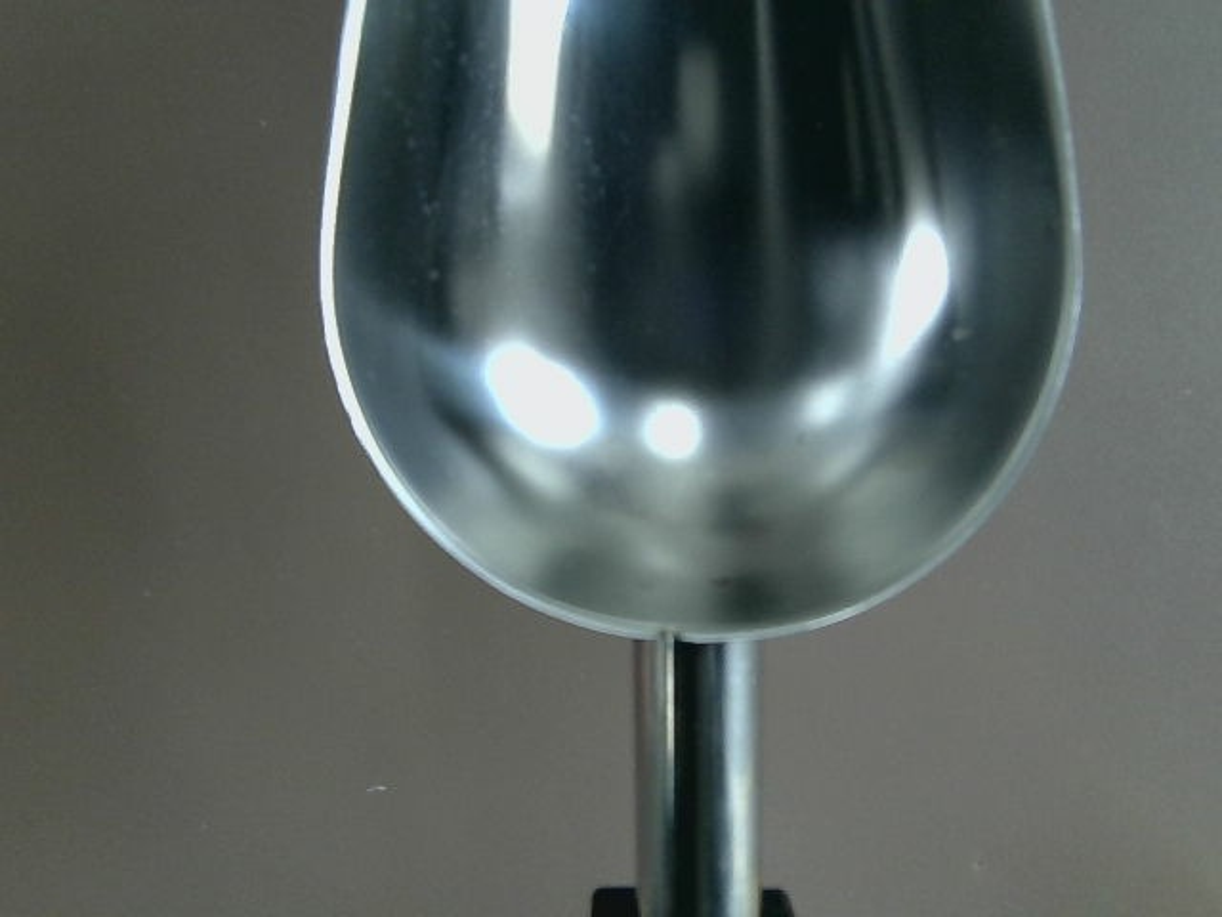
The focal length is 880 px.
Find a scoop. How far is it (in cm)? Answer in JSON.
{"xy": [701, 285], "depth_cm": 13.8}
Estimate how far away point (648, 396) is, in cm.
13.9
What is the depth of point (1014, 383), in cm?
13.8
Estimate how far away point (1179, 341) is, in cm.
24.7
